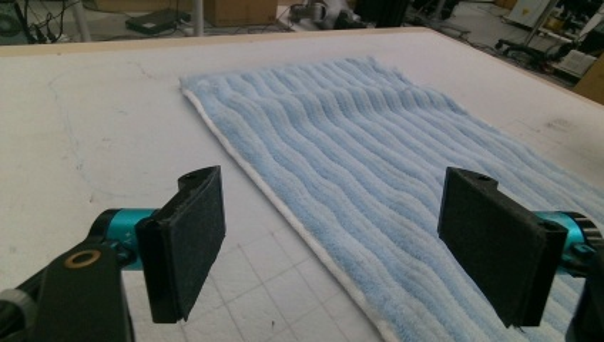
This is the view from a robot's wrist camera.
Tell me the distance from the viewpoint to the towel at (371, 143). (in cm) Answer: 26.5 cm
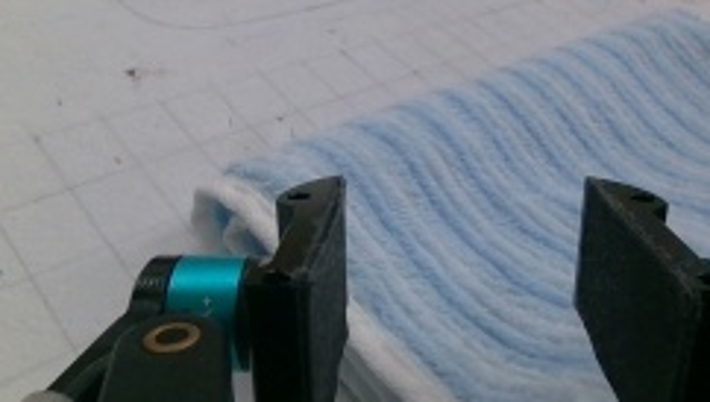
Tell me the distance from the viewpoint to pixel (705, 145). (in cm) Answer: 24.5 cm
